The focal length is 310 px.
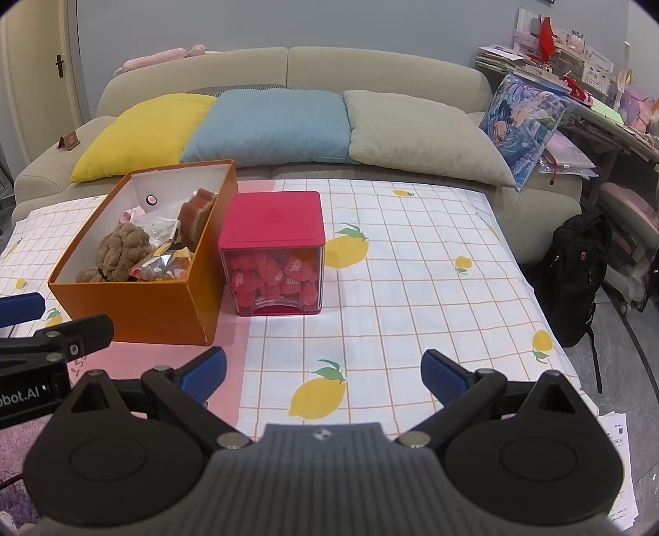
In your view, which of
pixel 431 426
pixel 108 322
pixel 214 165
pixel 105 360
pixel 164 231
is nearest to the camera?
pixel 431 426

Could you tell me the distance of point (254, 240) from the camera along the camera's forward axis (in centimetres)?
32.8

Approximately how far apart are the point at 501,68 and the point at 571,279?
1.011 m

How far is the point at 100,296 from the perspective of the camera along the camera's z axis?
286 millimetres

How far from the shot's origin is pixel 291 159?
0.690 metres

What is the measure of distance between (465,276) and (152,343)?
1.573 feet

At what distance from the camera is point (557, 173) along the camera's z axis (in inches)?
28.64

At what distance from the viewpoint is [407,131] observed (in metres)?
0.670

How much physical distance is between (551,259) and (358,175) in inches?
25.47

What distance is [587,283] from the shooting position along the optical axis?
708 millimetres

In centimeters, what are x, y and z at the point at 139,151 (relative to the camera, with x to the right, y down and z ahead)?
(-48.1, -32.8, 63.9)

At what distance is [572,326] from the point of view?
0.776m

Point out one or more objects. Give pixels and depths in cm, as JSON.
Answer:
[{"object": "orange cardboard box", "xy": [136, 305], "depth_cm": 30.0}, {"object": "black backpack", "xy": [577, 285], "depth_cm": 70.8}, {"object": "brown knotted plush", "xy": [124, 252], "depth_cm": 34.5}, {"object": "red lid", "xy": [274, 221], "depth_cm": 35.2}]

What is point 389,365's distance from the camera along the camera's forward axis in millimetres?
354

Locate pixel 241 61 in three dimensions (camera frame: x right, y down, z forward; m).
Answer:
(-0.366, -0.950, 1.068)

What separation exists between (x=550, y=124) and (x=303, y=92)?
743 millimetres

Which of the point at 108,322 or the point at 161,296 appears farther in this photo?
the point at 161,296

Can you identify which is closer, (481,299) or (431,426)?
(431,426)
